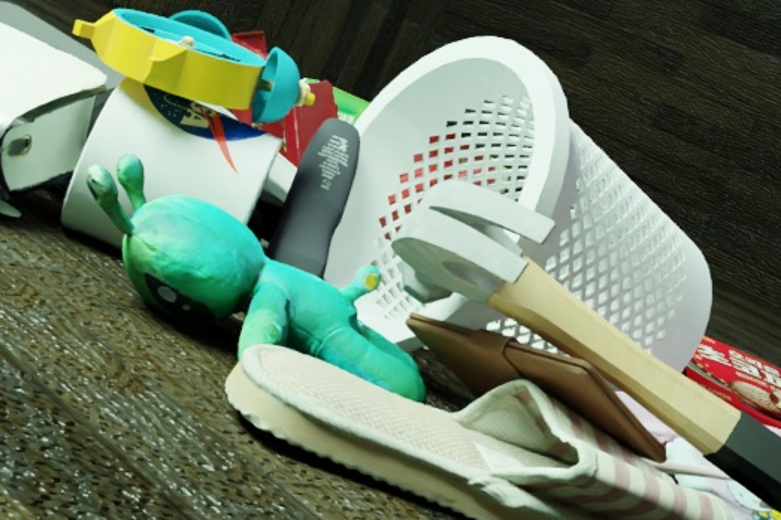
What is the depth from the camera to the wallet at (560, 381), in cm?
66.6
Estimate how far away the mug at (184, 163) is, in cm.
77.2
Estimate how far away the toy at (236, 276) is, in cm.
67.4
